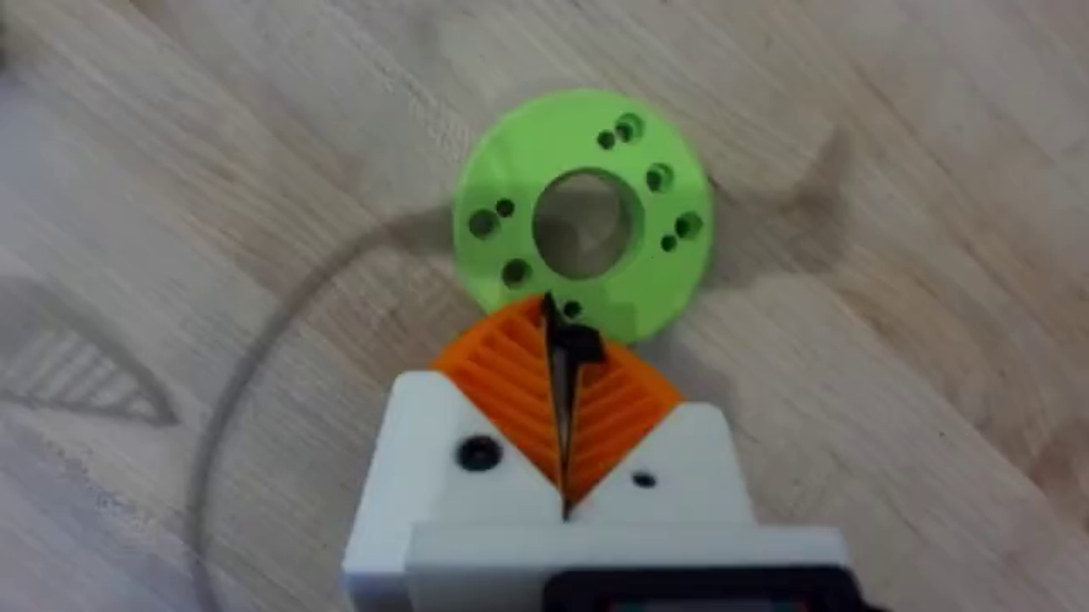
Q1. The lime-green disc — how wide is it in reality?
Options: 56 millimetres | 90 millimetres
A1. 90 millimetres

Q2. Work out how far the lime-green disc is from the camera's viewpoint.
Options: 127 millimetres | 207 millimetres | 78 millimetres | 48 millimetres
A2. 207 millimetres

